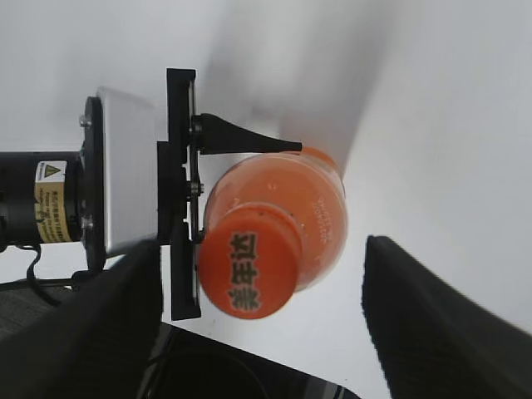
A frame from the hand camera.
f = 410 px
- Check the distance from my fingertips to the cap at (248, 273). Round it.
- Close to 1cm.
